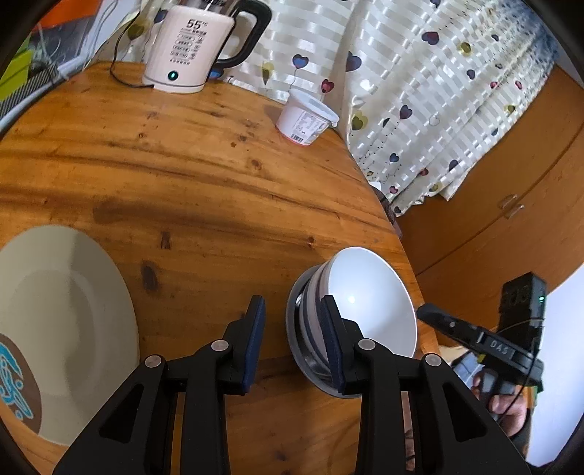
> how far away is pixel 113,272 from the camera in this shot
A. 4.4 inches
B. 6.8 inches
A
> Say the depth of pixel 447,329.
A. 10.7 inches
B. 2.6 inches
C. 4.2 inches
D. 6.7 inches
D
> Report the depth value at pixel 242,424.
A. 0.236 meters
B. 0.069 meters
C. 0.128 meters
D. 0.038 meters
C
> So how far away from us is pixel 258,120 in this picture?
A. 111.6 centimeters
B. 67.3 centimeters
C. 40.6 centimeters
C
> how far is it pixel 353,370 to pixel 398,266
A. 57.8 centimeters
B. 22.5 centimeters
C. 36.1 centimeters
C
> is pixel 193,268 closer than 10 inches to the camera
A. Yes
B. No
A
